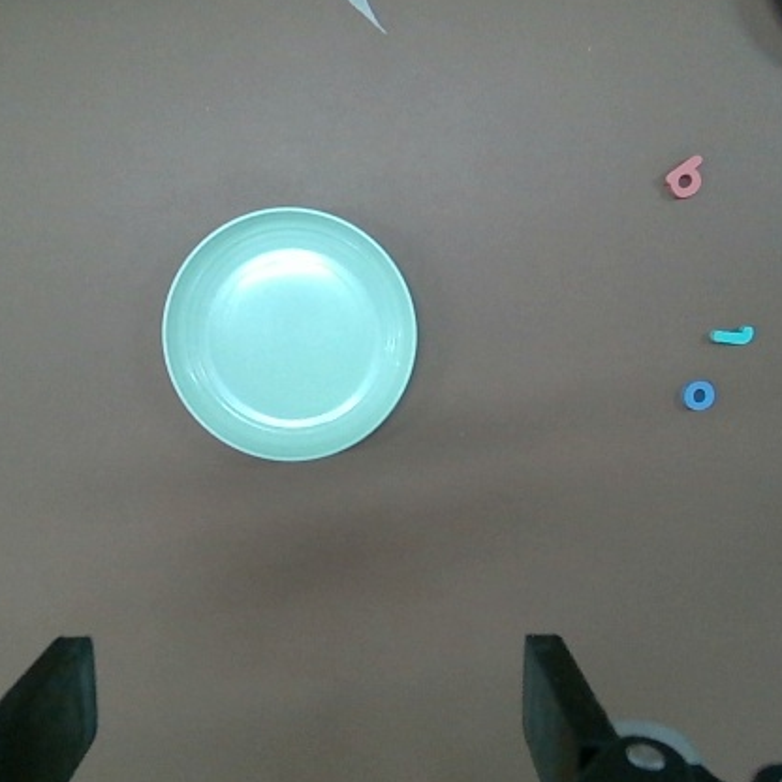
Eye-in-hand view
Prompt: In the robot's wrist image, does the tool tip move up or down to aim at the plate seen at column 290, row 328?
Response: up

Prompt: Given the gripper's current pointing direction, how far ahead of the fingertips is the plate seen at column 290, row 328 in cm? Just the number.
Response: 43

Prompt: Relative to where the hand is now, is the plate seen at column 290, row 328 left or right?
Response: left

